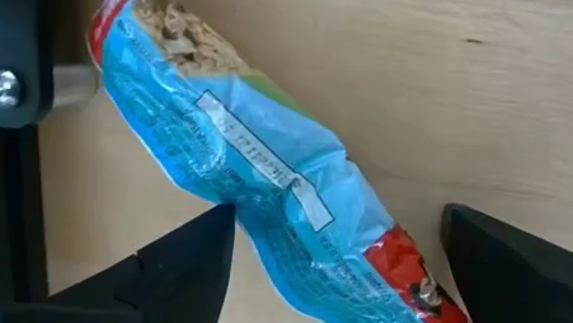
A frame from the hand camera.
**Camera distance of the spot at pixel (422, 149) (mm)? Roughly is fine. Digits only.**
109

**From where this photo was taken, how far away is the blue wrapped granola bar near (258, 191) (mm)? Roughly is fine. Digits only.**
94

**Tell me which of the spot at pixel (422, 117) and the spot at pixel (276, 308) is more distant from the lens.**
spot at pixel (276, 308)

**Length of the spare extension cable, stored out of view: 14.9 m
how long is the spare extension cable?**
The spare extension cable is 14.9 m long.

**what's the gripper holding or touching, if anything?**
nothing clearly gripped; fingers are around a shiny wrapped packet

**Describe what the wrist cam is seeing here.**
A shiny, mostly blue wrapper with red ends and a white printed strip lies diagonally on a light wood-look surface. Two black gripper fingers come in from the bottom, on either side of it. Part of a black object with a metallic bolt and a silver cylindrical piece shows at the left edge.

